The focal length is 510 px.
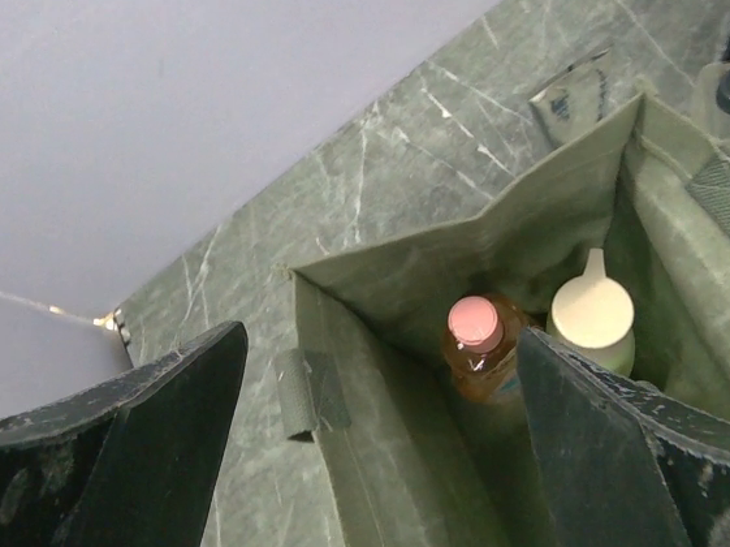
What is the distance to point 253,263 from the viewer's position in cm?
65.3

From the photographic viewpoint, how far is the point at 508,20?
641mm

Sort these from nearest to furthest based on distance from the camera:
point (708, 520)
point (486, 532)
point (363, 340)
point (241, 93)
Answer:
1. point (708, 520)
2. point (363, 340)
3. point (486, 532)
4. point (241, 93)

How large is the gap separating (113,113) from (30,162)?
0.093 m

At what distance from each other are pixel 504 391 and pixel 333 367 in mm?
202

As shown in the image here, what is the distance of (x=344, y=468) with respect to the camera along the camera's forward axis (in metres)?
0.234

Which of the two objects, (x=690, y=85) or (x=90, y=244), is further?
(x=90, y=244)

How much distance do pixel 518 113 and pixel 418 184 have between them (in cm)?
14.3

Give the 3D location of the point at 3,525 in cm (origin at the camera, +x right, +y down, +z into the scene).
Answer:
(-4.3, 3.0, 6.2)

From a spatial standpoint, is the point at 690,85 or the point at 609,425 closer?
the point at 609,425

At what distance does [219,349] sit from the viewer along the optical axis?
0.429 ft

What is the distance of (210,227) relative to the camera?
0.699 meters

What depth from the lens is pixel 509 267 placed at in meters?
0.374

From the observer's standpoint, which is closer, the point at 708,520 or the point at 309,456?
the point at 708,520

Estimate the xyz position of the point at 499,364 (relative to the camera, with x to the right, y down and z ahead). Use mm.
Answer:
(89, 60, 336)

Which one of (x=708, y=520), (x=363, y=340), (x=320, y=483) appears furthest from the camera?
(x=320, y=483)

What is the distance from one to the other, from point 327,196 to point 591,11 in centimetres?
39.4

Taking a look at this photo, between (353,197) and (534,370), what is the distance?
51.8cm

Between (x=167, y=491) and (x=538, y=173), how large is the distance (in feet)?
0.694

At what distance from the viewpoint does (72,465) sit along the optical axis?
74 mm

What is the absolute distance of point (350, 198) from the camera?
0.633 meters

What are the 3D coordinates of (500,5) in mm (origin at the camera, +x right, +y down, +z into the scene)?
(177, -350, 655)

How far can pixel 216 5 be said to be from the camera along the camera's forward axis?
487 mm
